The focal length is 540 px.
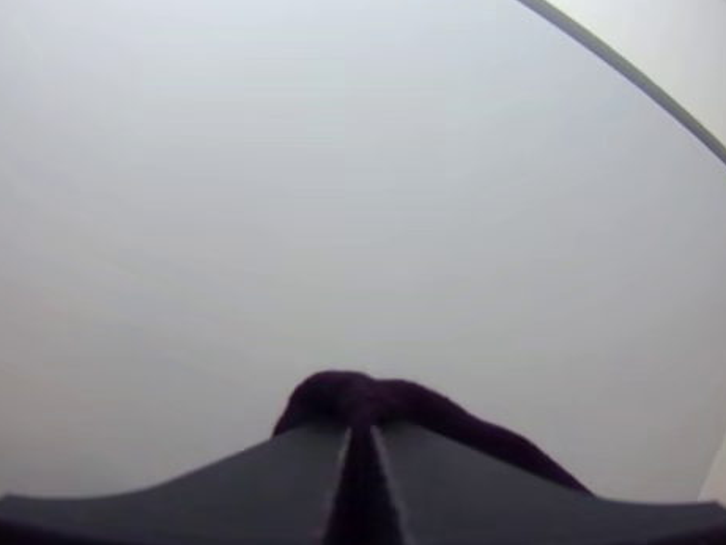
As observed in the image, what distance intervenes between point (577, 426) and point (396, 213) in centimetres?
46.9

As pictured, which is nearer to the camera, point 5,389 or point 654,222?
point 5,389

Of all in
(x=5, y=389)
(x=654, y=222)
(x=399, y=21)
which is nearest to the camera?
(x=5, y=389)

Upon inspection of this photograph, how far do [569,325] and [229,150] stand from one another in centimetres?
58.2

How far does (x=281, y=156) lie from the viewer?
0.725m

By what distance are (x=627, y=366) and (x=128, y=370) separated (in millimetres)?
800

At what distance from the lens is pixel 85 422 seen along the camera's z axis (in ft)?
2.213

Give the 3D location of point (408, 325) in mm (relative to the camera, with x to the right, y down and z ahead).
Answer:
(65, 75, 770)

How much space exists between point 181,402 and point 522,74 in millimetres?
711

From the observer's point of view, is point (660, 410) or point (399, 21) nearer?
point (399, 21)

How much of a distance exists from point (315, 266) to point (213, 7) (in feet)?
1.338

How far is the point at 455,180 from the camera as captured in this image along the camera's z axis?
30.70 inches

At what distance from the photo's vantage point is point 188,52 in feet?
2.275

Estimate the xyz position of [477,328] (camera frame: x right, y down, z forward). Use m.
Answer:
(0.171, 0.083, 0.793)

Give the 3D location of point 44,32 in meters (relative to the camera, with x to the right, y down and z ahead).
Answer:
(-0.466, -0.356, 0.645)

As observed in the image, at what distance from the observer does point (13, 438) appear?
64.8cm

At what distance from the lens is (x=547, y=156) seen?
81.2 centimetres

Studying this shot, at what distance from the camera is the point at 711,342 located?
0.903 meters

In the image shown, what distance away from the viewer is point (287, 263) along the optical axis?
73.0cm

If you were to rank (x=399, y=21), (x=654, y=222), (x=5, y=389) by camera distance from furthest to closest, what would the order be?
1. (x=654, y=222)
2. (x=399, y=21)
3. (x=5, y=389)

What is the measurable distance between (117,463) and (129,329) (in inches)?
7.79

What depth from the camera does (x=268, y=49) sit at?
0.717 meters
